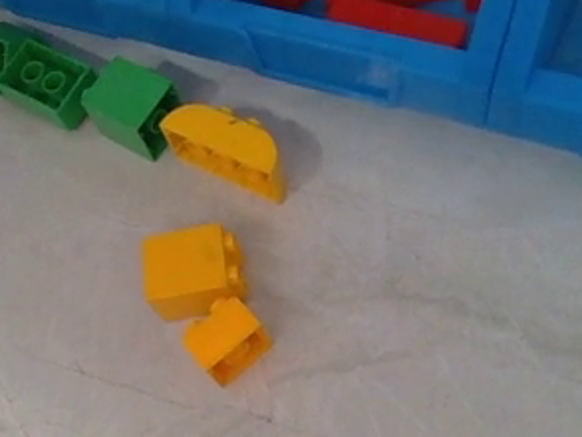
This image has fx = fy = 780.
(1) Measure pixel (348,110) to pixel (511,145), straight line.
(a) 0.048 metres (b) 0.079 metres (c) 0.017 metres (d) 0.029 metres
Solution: (b) 0.079 metres
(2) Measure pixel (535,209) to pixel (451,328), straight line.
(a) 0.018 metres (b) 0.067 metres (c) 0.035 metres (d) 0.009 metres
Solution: (b) 0.067 metres
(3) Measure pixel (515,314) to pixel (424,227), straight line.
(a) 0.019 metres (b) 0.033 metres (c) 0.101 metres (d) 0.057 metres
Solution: (d) 0.057 metres
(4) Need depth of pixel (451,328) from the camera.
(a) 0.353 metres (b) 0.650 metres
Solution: (a) 0.353 metres
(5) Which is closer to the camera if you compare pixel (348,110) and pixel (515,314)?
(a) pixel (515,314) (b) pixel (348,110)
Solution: (a) pixel (515,314)
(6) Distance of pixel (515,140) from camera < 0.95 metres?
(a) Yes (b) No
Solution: (a) Yes
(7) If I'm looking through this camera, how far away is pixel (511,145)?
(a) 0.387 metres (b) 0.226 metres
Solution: (a) 0.387 metres
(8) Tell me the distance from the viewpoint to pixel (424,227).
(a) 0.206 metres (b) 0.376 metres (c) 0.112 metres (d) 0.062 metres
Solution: (b) 0.376 metres
